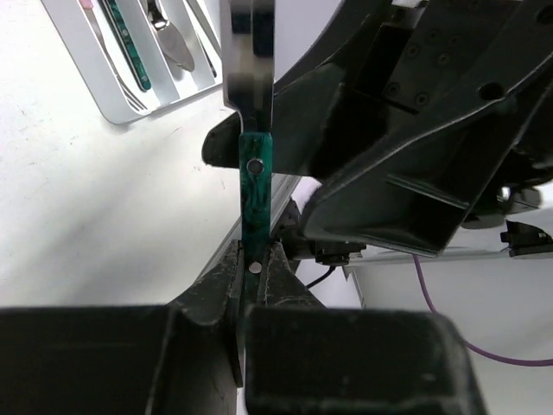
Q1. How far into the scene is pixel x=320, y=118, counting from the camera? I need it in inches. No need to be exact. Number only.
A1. 6

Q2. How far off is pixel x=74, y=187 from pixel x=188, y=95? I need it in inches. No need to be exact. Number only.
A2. 8

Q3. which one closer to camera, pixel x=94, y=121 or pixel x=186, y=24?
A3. pixel x=94, y=121

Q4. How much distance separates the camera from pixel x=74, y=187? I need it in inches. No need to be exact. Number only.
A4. 11

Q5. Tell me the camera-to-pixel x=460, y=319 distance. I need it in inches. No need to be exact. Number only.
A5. 31

